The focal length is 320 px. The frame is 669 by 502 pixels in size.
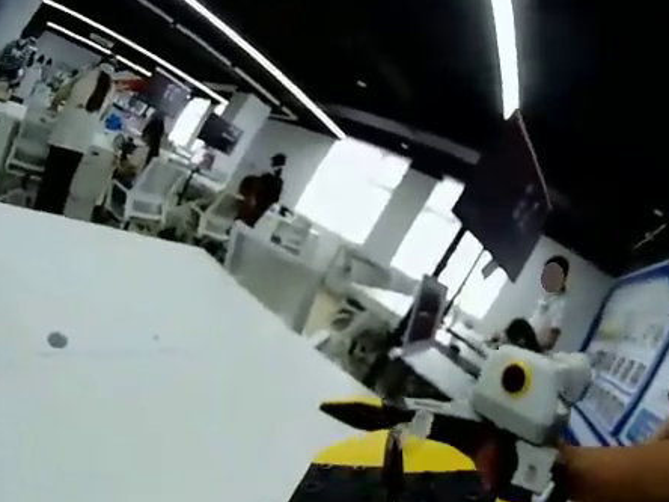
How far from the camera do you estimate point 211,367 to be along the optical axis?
56.3 cm

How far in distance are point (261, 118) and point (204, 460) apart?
6766 mm

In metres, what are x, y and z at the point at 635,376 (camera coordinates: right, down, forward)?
(2.299, 0.932, 1.500)

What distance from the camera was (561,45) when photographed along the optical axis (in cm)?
144.6

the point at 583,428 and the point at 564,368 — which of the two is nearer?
the point at 564,368

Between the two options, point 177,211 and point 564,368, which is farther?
point 177,211

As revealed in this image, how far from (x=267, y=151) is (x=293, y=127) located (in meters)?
0.74

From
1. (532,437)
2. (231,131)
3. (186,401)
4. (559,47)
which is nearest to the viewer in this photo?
(532,437)

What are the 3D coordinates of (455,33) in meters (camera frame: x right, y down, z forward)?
(0.890, -1.859, 2.079)

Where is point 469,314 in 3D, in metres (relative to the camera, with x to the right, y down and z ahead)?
(1.937, 0.906, 4.255)

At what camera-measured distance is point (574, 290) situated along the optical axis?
3.54 meters

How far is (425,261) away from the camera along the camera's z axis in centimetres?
482.9

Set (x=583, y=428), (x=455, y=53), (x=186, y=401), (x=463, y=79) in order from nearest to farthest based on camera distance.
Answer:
1. (x=186, y=401)
2. (x=583, y=428)
3. (x=455, y=53)
4. (x=463, y=79)

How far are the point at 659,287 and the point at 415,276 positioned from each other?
3509 millimetres

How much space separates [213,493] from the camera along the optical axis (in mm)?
291

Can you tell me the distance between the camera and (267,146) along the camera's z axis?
21.758ft

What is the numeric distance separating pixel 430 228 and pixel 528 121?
260.1cm

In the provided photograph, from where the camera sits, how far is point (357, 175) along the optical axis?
5644 millimetres

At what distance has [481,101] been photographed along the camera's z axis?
9.251 ft

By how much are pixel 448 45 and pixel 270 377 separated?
2882 millimetres

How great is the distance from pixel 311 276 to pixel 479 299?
3876 millimetres

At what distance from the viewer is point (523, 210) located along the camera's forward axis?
3.039ft

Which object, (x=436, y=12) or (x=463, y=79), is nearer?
(x=436, y=12)
